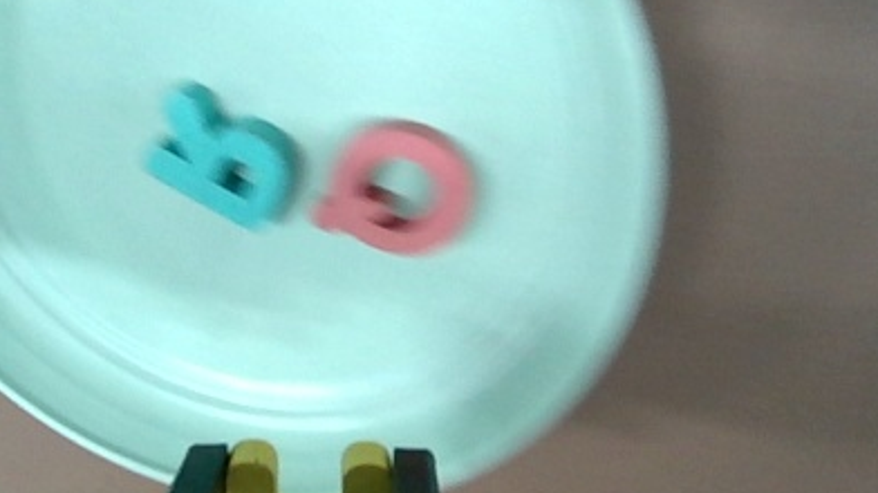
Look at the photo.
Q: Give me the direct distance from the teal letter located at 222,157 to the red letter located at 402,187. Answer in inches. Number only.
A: 1.7
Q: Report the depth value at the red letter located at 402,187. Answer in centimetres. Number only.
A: 20.5
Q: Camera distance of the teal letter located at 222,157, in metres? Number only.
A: 0.207
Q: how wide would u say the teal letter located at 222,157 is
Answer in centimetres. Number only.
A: 3.3
